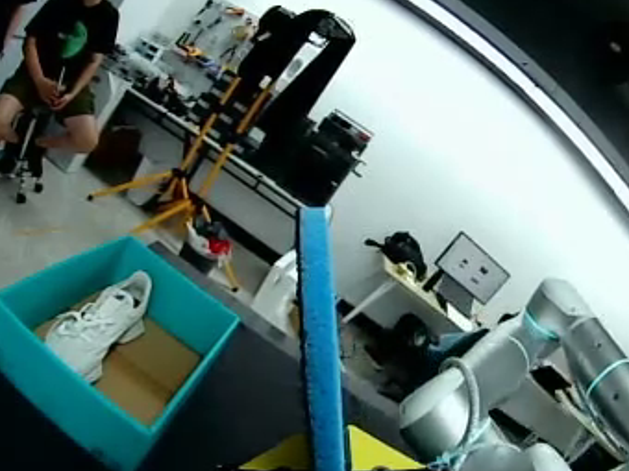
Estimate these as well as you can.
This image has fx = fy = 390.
1. Report the depth value at the surface at (245, 6). Measure in feet.
9.5
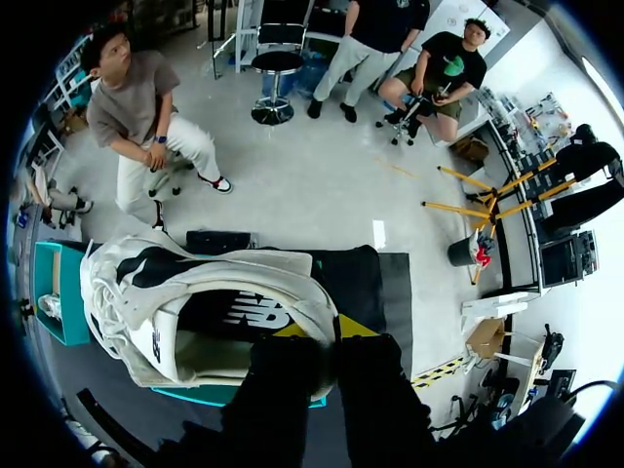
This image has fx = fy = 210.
2. Report the depth value at the surface at (250, 97). Measure in feet.
4.9
